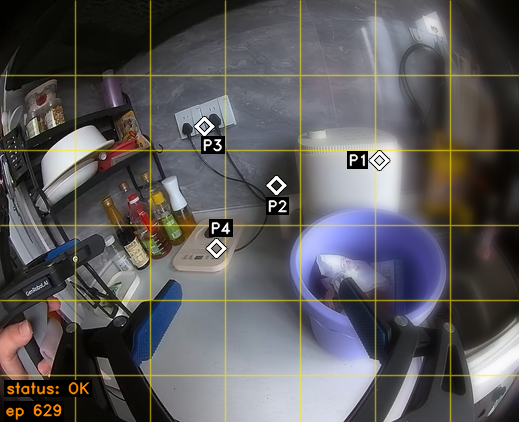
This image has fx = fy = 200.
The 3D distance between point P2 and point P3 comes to 26.5 centimetres.
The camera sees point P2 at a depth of 56.3 centimetres.
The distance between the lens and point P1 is 25.3 centimetres.
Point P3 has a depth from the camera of 49.1 centimetres.
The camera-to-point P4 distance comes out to 51.2 centimetres.
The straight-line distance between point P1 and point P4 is 42.4 centimetres.
